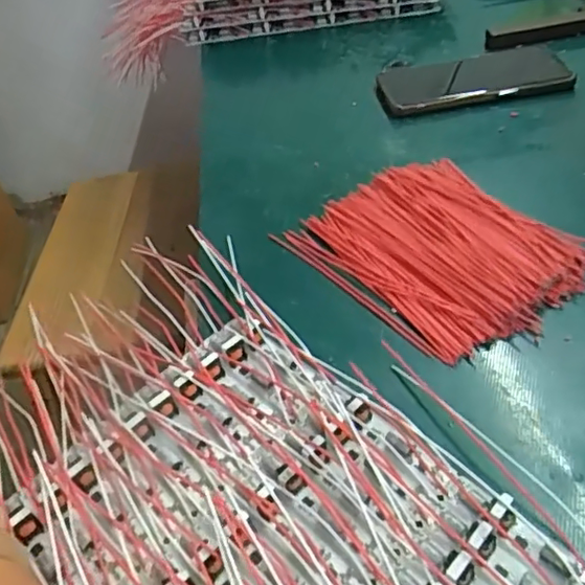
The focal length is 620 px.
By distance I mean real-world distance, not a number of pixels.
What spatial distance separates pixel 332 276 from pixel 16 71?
131.6 cm

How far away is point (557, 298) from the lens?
0.341 meters

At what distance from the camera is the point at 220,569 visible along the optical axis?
0.841ft

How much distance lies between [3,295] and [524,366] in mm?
1284

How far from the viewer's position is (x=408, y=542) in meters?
0.261

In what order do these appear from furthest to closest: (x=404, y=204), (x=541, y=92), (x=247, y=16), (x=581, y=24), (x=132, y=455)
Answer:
(x=247, y=16) > (x=581, y=24) > (x=541, y=92) > (x=404, y=204) > (x=132, y=455)

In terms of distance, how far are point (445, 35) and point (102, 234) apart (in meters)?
0.557

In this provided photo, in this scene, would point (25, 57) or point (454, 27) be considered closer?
point (454, 27)

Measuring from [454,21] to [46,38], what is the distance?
3.471ft

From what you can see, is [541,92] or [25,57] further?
[25,57]

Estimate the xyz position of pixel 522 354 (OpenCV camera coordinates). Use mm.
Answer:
(121, 32, 325)

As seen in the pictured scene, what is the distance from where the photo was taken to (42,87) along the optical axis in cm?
142.6

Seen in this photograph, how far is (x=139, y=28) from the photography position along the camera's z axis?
0.718 m

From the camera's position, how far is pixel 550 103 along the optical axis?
0.511 m

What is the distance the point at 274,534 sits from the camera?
0.266m

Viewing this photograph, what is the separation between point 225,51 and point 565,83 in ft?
1.275

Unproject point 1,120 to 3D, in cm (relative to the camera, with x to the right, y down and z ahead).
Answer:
(-70.7, -41.9, 149.5)

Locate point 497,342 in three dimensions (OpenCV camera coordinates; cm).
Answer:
(11.0, 2.6, 33.0)

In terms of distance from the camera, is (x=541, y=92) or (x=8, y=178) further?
(x=8, y=178)

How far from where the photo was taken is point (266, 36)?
2.244ft

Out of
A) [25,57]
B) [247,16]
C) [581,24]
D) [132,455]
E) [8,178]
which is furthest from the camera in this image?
[8,178]

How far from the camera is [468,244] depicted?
36.1 centimetres

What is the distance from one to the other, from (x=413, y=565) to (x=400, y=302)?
0.141 meters
